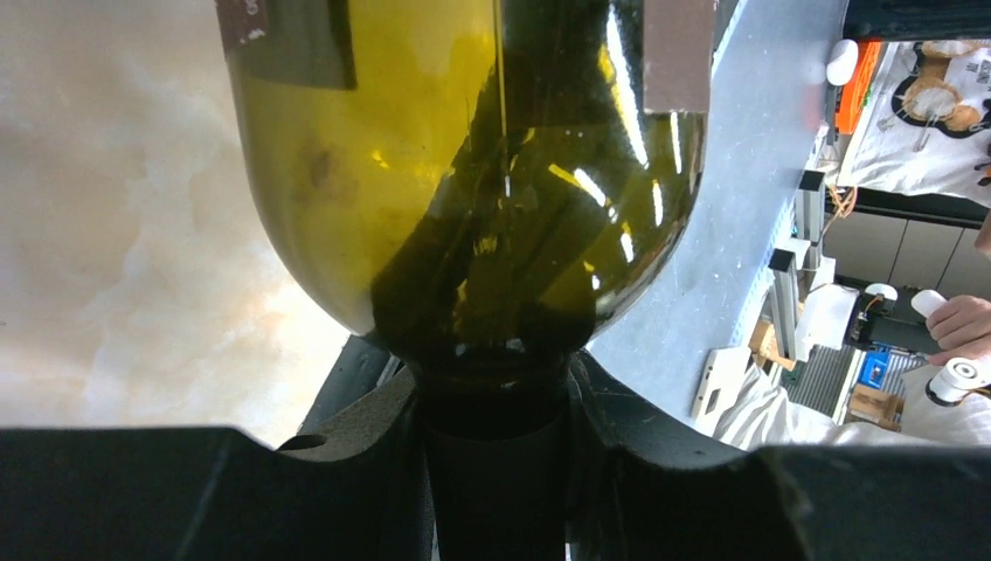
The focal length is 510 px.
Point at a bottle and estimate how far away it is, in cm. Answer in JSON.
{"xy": [472, 180], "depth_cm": 5.9}
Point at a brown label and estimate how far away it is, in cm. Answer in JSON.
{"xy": [665, 94], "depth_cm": 6.6}
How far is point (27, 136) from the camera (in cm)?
9.9
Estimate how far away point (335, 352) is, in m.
0.172
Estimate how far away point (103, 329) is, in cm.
11.7
